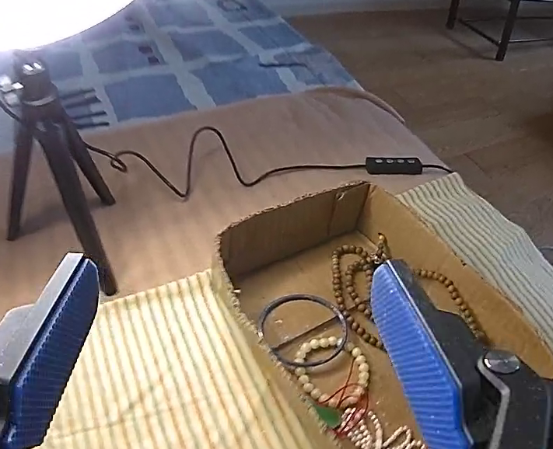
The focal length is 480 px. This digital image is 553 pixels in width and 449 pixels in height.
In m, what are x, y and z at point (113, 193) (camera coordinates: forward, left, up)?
(0.494, 0.174, 0.030)

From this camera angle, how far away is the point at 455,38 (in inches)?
70.43

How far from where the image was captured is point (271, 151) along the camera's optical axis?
0.565 metres

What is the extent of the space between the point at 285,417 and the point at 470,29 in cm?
201.2

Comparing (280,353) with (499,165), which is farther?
(499,165)

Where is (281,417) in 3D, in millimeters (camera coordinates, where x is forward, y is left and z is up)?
(333, -6, -143)

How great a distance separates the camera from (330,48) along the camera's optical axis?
5.254 ft

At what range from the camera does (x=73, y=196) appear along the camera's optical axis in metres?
0.362

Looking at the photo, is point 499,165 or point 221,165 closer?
point 221,165

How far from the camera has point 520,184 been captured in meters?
1.122

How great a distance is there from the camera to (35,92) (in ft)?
1.018

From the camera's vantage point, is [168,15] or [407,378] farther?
[168,15]

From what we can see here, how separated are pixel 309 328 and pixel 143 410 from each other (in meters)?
0.144

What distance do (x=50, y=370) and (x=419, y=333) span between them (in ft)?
0.237

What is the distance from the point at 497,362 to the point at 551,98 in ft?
5.756

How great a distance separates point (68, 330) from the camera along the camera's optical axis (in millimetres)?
95

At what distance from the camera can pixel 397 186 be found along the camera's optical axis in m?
0.538

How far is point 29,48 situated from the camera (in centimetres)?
27.8

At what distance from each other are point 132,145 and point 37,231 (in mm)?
167

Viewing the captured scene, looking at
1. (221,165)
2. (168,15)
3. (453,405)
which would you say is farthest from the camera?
(168,15)

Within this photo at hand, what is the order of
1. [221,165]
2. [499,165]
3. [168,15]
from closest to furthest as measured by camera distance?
[221,165] < [168,15] < [499,165]

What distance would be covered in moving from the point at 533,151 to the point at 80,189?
1.261 m

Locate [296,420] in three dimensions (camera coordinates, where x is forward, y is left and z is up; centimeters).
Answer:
(33.2, -1.7, -14.5)
